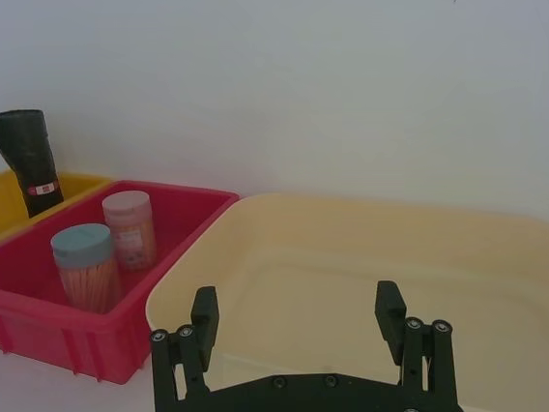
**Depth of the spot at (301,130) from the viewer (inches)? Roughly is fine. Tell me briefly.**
The z-distance from the camera to the spot at (301,130) is 17 inches.

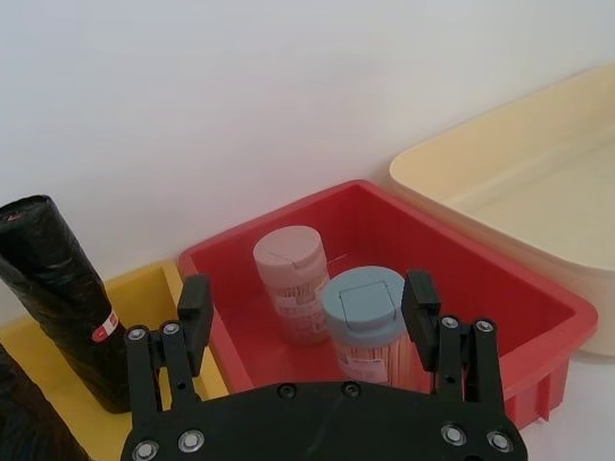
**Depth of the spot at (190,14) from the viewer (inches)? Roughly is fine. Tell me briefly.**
The z-distance from the camera to the spot at (190,14) is 13 inches.

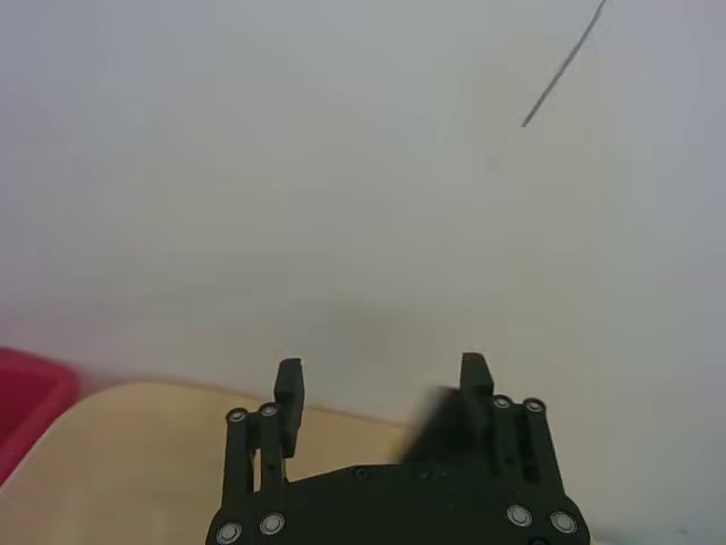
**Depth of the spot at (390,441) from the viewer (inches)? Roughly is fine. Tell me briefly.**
The z-distance from the camera to the spot at (390,441) is 13 inches.

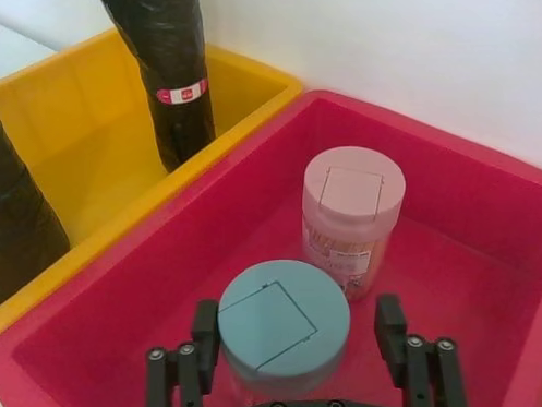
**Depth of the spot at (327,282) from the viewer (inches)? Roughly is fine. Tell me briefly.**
The z-distance from the camera to the spot at (327,282) is 7 inches.

